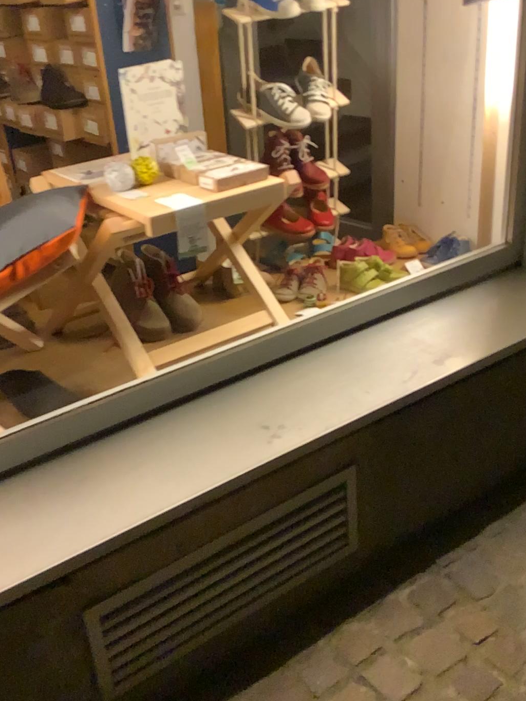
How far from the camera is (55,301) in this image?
205 cm

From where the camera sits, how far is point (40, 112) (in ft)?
11.2

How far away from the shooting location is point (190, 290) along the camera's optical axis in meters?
2.27

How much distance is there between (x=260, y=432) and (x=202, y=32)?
2.05 meters

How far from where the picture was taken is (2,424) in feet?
5.48

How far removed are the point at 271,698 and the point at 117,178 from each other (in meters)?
1.12

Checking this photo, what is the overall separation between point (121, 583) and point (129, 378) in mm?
475

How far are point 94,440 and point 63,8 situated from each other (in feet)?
7.07

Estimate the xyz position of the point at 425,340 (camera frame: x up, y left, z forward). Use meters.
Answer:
(0.02, -0.38, 1.92)

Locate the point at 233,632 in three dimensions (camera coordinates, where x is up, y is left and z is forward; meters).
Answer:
(-0.57, 0.06, 1.65)

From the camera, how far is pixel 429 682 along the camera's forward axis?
1587 mm

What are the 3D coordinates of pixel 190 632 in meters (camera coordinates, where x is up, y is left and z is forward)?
(-0.55, 0.14, 1.58)

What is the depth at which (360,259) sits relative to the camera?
2.34m

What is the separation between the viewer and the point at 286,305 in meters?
2.12

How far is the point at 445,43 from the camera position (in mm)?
2246

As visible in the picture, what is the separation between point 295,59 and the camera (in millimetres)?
2860

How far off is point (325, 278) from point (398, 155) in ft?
1.64

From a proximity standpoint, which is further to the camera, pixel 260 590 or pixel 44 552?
pixel 260 590

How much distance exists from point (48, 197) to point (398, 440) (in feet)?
2.95
